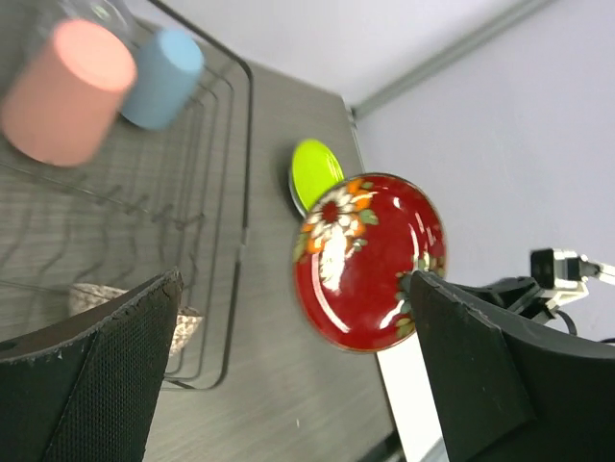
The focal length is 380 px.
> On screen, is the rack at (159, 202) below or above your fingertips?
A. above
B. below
A
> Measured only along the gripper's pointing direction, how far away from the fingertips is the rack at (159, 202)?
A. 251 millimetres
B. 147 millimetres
A
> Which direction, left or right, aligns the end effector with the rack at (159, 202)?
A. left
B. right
A
